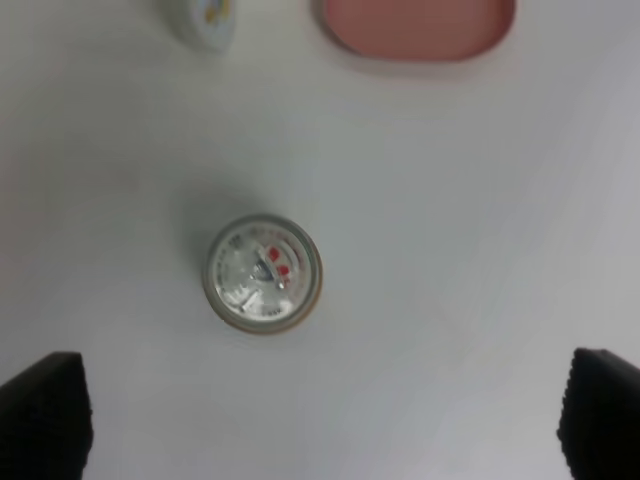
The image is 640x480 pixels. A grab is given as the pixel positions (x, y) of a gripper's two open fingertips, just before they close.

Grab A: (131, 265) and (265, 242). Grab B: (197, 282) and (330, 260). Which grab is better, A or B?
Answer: B

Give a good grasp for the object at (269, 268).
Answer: [[194, 311], [332, 245]]

